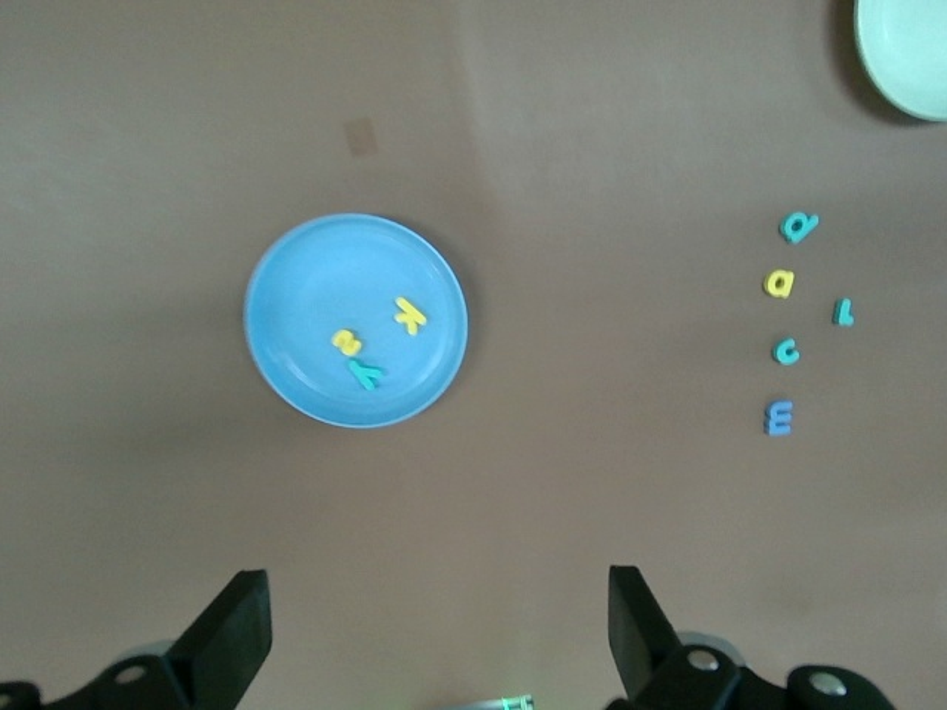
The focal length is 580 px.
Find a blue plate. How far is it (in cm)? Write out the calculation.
Location: (357, 309)
Endpoints: (244, 320), (466, 320)
Size in the image = 466 - 244 = 222 px
Real size: about 19.9 cm
Distance from the camera = focal length * real size / size in the image = 580 * 19.9 / 222 = 52.0 cm
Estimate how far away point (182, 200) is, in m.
0.50
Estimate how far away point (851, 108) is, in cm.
52.5
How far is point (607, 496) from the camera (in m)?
0.62
